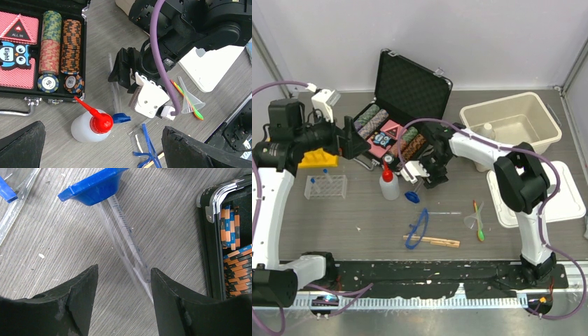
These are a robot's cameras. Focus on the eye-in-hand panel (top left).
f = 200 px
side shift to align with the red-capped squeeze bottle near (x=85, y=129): 3.4 cm left
